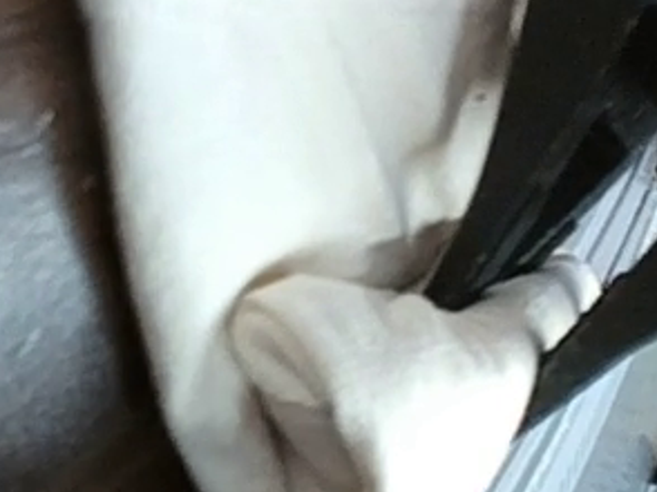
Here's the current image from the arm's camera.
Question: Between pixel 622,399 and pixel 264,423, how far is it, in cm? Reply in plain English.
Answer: approx 37.2 centimeters

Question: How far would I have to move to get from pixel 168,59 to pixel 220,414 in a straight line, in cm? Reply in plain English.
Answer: About 5.0 centimeters apart.

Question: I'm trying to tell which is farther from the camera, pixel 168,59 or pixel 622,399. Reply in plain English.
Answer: Pixel 622,399, I'd say.

